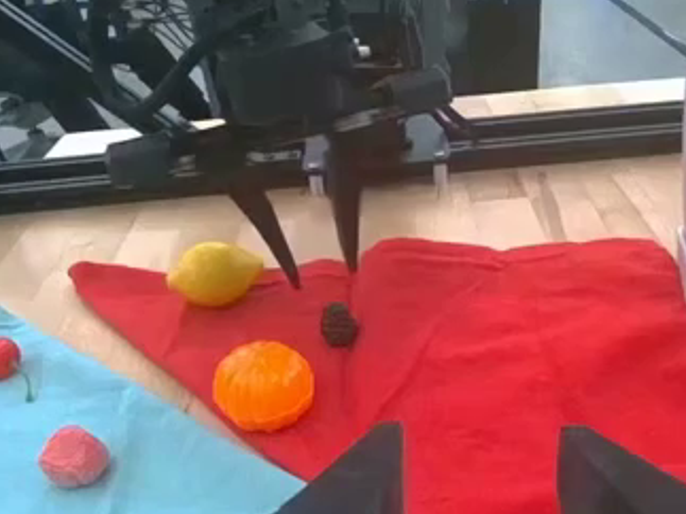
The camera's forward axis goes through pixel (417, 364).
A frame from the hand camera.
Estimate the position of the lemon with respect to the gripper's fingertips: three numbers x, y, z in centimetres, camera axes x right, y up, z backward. (-14.0, 7.3, -34.0)
